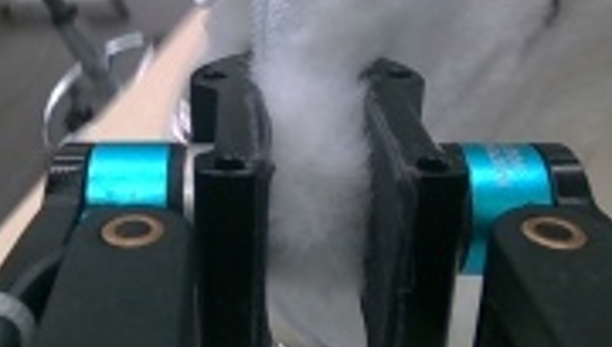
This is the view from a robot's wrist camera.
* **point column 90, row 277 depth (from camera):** 66 mm
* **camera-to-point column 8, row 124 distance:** 1548 mm
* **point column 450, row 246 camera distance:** 86 mm
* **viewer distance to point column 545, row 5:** 132 mm
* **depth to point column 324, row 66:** 106 mm
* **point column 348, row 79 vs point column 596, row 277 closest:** Point column 596, row 277
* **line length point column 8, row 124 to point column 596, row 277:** 1628 mm
